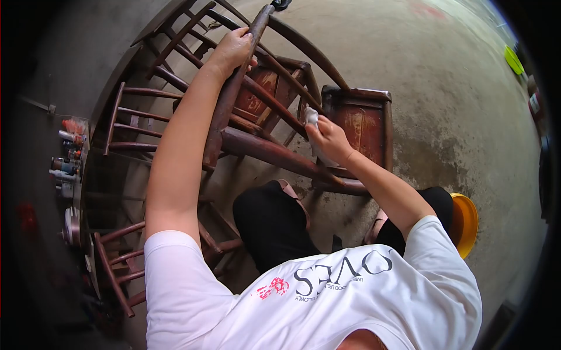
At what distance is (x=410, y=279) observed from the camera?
15.2 centimetres

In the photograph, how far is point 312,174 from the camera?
0.38 metres

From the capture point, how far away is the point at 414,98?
0.71 m

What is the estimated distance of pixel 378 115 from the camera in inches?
20.06

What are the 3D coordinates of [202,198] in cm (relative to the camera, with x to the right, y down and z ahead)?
(-45.1, 12.9, 99.8)

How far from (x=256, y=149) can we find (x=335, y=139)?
0.17 m

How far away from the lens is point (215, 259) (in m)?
0.62

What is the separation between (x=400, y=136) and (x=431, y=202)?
20.12 inches

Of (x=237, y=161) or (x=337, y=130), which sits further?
(x=237, y=161)

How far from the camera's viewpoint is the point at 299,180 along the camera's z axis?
856 millimetres

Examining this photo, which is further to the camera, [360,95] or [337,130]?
[360,95]

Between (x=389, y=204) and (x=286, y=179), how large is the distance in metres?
0.60

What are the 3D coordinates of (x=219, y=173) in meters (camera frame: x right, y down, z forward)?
(-0.346, -0.018, 1.013)

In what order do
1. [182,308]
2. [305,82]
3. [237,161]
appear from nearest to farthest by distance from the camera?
1. [182,308]
2. [305,82]
3. [237,161]

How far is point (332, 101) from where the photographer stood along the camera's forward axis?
54.4cm

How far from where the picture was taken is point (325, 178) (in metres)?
0.43

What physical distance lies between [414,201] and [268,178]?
0.72m

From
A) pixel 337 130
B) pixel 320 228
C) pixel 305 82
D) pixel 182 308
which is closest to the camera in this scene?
pixel 182 308

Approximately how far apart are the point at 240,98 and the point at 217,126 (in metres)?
0.52

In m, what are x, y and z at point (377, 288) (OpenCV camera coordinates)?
(0.126, 0.144, 0.172)

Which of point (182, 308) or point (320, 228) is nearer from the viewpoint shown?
point (182, 308)

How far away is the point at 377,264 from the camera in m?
0.21

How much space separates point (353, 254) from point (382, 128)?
428mm
